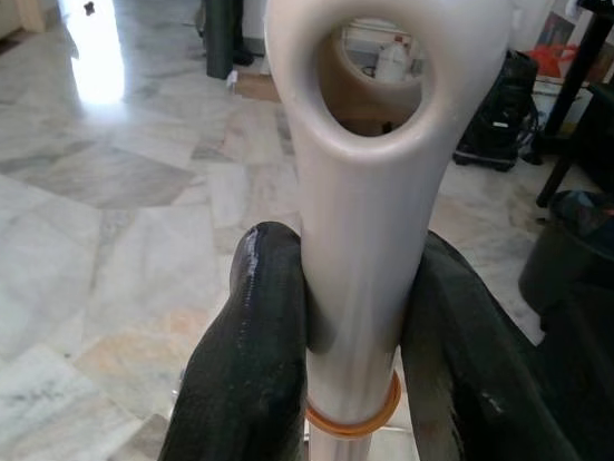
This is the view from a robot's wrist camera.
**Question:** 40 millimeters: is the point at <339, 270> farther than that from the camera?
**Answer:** Yes.

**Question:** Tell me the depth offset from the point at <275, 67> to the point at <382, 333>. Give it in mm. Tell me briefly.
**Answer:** The point at <382, 333> is 24 millimeters farther back.

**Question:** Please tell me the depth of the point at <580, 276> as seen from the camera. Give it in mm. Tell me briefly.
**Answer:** Roughly 1081 millimeters.

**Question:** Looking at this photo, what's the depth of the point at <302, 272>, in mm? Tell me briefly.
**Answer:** Looks like 81 millimeters.

